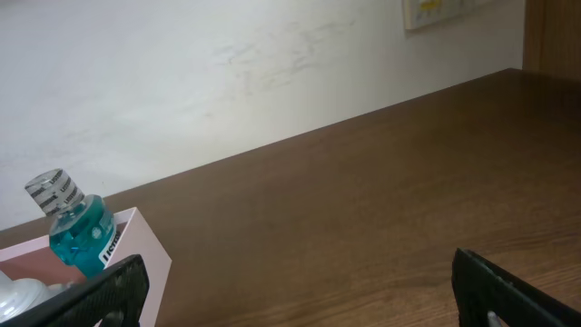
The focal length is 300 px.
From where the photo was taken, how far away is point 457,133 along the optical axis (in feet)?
1.524

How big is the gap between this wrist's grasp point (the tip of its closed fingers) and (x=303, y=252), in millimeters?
253

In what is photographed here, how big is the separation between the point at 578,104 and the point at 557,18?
0.654ft

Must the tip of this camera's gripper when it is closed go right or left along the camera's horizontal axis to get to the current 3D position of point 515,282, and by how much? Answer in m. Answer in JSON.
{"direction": "right", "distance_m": 0.053}

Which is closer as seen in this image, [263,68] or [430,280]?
[430,280]

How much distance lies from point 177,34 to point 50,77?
0.242 meters

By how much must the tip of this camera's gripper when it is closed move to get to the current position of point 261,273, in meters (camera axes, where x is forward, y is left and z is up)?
(0.233, 0.029, -0.089)

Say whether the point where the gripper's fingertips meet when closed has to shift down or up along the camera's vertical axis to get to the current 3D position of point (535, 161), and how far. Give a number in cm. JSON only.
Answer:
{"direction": "up", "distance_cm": 3.7}

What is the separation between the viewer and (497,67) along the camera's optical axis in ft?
2.018

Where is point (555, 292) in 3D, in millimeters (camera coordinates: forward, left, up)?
(229, -210, -102)

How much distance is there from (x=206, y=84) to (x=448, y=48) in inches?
18.91

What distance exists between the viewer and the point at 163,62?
0.534 meters

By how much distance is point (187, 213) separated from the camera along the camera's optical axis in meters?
0.481

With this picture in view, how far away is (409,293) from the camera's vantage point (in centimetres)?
26.1

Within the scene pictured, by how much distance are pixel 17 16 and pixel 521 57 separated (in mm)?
942

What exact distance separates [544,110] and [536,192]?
21.8 centimetres

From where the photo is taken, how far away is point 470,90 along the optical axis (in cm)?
58.9

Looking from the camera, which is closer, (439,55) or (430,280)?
(430,280)

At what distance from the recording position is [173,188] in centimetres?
57.6

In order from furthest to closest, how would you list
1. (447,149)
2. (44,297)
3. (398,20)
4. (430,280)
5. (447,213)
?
(398,20), (447,149), (447,213), (430,280), (44,297)

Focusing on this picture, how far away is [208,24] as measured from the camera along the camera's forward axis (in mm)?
513

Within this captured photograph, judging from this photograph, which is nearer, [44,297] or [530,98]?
[44,297]

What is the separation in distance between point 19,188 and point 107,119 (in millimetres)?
251

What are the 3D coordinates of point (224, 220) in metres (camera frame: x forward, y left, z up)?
(0.436, 0.093, -0.085)

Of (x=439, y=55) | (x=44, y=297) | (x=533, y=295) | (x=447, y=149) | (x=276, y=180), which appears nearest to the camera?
(x=533, y=295)

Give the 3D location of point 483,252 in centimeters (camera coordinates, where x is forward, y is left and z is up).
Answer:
(27.5, -18.4, -8.5)

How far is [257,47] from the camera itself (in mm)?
539
